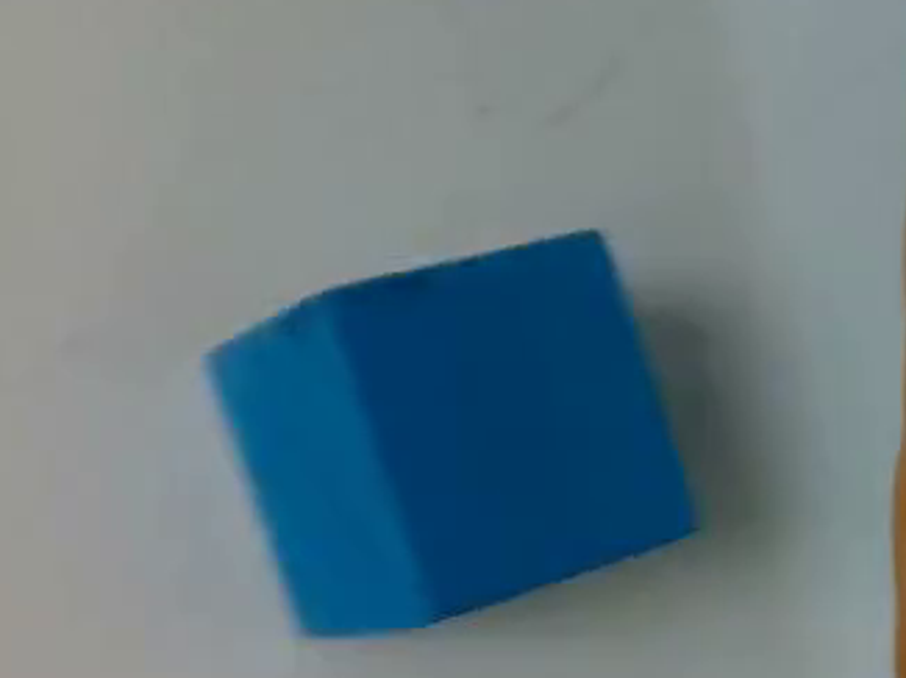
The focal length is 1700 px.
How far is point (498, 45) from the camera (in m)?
0.327
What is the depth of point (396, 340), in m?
0.252
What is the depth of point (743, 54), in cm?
35.7
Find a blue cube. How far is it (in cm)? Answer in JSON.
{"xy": [457, 432], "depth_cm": 25.5}
